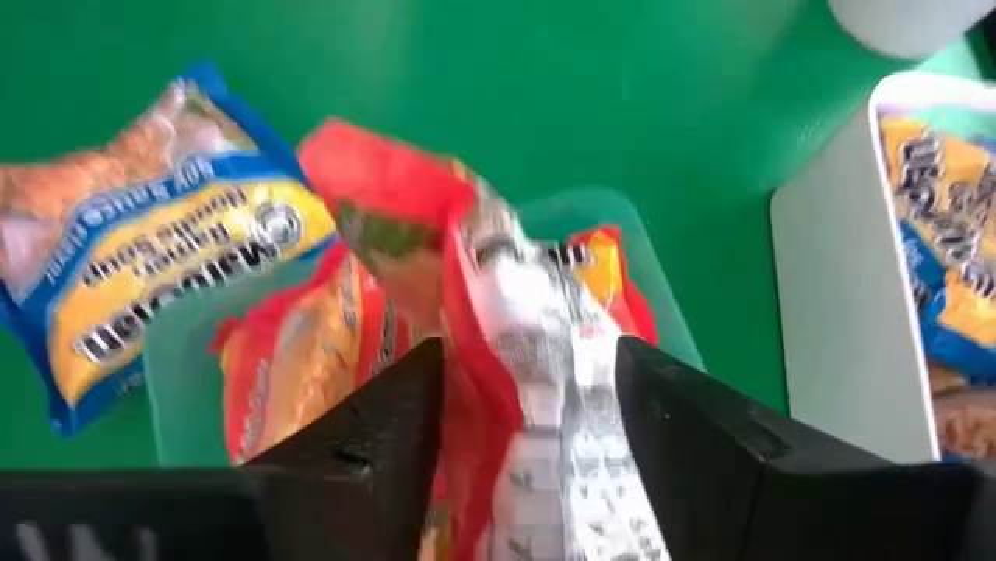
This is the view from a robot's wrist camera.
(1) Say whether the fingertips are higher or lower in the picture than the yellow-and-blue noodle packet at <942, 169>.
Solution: lower
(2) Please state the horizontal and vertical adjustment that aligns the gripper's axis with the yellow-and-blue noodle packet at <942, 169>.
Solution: right by 18.4 cm, then up by 2.3 cm
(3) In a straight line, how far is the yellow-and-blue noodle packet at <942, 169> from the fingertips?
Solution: 22.4 cm
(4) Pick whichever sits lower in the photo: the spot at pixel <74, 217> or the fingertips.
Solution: the fingertips
